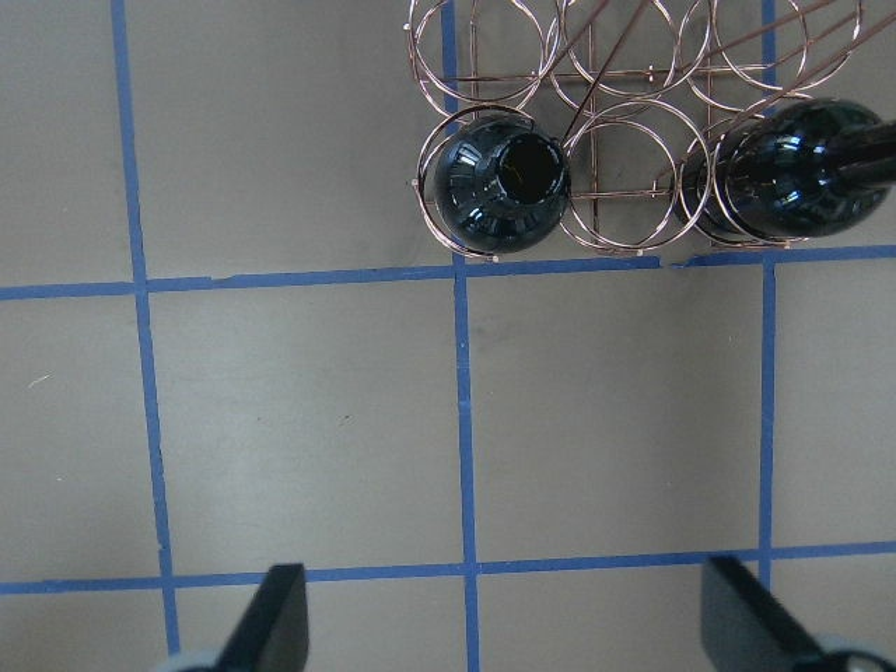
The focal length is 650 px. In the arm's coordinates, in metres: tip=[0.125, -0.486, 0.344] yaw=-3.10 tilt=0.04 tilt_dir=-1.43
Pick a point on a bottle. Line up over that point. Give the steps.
Bottle: at (501, 174)
Where the gripper would land: (470, 386)
Offset right in the image ~ 0.008 m
Offset up in the image ~ 0.114 m
Image right, in the arm's axes = (cos(yaw), sin(yaw)) = (cos(-3.10), sin(-3.10)) = (-0.999, -0.042)
Image up, in the arm's axes = (-sin(yaw), cos(yaw)) = (0.042, -0.999)
Move = offset right * image right + offset up * image up = 0.008 * (-0.999, -0.042) + 0.114 * (0.042, -0.999) = (-0.003, -0.114) m
Goal = tip + move = (0.125, -0.486) + (-0.003, -0.114) = (0.122, -0.600) m
Length of the move = sqrt((-0.003)**2 + (-0.114)**2) = 0.114 m
Lined up before moving (within 0.02 m)? 0.114 >= 0.02, so no
